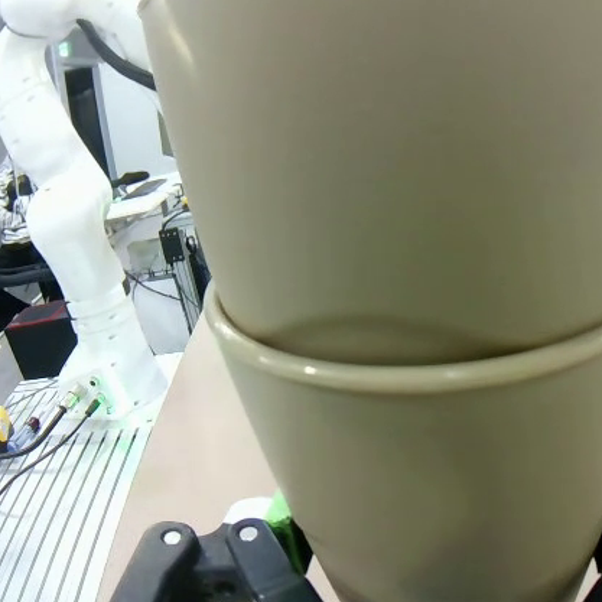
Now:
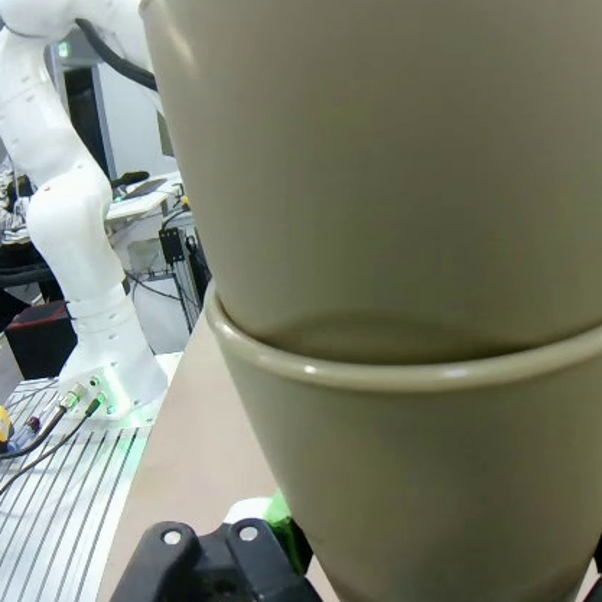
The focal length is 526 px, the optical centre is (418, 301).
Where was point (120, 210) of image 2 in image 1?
[120, 210]
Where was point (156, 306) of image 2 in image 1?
[156, 307]
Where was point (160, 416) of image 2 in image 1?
[160, 417]
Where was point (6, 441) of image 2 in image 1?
[6, 441]
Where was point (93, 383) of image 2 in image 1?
[93, 383]
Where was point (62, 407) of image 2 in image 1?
[62, 408]
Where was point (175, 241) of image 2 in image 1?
[175, 241]
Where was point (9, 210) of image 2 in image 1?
[9, 209]
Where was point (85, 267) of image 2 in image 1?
[86, 268]
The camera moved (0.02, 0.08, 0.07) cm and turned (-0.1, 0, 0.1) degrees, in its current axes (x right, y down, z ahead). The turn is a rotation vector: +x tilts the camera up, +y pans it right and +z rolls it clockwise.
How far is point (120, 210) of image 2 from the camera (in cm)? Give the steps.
In image 1: (120, 210)
Lens distortion: too large to triangulate
Depth ~ 227.6 cm
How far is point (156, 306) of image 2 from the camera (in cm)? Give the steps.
In image 1: (156, 307)
Lens distortion: too large to triangulate
Depth ~ 238.1 cm
